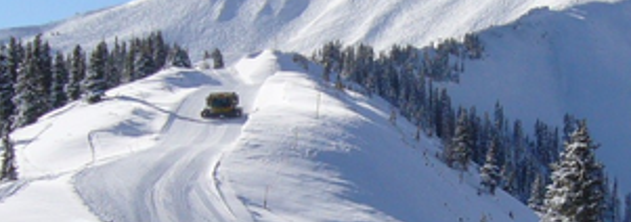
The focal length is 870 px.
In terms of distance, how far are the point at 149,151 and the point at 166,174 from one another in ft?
22.2

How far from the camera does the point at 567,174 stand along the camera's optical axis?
30.6 meters

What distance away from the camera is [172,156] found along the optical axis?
52.4 m

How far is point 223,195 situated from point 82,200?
746 cm

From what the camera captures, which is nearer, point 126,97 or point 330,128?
point 330,128

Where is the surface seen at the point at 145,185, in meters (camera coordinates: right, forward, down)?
(-8.23, 43.98, 3.68)

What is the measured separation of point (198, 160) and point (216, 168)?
9.20 feet

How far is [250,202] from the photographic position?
43708 mm

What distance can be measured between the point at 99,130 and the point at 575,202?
1444 inches

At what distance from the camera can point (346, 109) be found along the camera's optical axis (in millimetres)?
71944

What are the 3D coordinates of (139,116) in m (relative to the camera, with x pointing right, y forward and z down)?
(-12.77, 66.04, 0.43)

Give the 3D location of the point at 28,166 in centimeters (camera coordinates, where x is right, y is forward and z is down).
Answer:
(-1533, 4910, 304)

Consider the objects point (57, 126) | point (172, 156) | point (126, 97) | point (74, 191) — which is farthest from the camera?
point (126, 97)

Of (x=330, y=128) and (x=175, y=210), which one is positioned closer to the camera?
(x=175, y=210)

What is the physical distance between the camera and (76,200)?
3837 cm

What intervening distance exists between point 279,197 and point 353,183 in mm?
6979

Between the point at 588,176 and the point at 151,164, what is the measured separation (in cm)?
2665

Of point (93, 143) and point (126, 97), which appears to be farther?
point (126, 97)

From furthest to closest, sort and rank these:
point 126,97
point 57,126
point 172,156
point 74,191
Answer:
point 126,97
point 57,126
point 172,156
point 74,191

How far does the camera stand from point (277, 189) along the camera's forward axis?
153 ft

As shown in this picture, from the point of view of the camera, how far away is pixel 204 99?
8128 centimetres

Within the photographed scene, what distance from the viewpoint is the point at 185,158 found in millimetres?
51889

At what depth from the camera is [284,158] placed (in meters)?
53.3
